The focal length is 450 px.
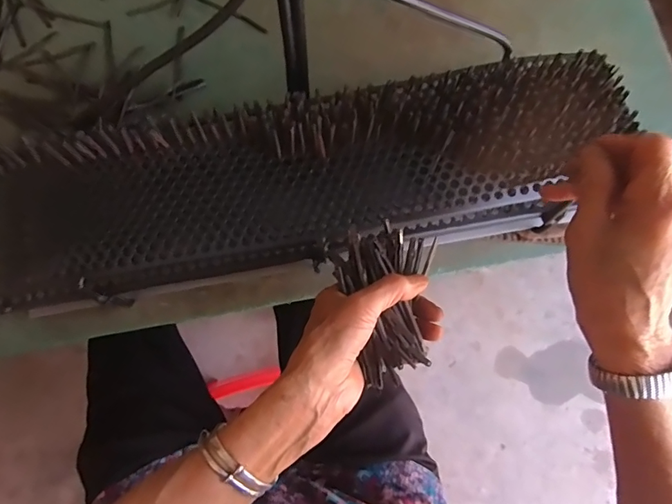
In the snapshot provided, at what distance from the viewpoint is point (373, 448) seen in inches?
18.60

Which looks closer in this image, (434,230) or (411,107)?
(411,107)

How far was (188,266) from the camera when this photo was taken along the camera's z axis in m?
0.414

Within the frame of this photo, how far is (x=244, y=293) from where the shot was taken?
1.544 feet

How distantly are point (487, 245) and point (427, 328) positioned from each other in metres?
0.185

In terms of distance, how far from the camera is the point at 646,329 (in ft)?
0.913

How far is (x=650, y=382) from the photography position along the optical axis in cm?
27.9

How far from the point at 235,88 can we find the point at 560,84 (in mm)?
351

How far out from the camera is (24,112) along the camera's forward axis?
497 mm

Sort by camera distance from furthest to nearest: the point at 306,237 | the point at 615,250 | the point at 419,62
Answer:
the point at 419,62
the point at 306,237
the point at 615,250

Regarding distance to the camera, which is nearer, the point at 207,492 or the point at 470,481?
the point at 207,492

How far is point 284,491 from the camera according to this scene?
42.2 cm

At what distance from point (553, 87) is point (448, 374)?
820 mm

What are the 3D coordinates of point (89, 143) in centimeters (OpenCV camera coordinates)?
(-21.8, -9.5, 38.0)

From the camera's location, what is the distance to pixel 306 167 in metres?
0.406

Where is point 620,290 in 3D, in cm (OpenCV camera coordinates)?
(16.8, 2.3, 27.6)

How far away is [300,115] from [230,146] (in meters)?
0.074

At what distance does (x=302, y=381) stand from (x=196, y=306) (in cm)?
21.7

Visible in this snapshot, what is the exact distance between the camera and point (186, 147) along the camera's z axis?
409 mm

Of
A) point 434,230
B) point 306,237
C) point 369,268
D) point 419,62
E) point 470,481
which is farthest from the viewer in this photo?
point 470,481

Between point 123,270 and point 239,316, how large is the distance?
0.683 m

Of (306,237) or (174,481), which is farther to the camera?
(306,237)

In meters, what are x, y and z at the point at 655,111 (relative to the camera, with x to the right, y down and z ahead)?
(0.373, -0.165, 0.548)
